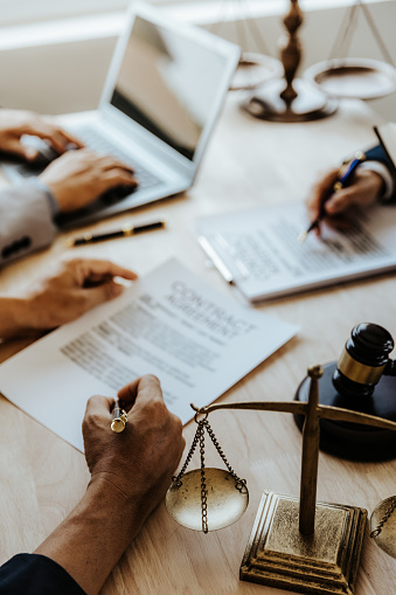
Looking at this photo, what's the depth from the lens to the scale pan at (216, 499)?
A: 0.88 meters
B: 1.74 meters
A
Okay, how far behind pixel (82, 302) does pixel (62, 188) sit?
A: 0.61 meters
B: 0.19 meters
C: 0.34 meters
B
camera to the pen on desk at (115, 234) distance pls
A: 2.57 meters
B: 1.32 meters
B
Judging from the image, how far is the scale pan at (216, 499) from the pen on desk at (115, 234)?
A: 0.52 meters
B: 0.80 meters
A
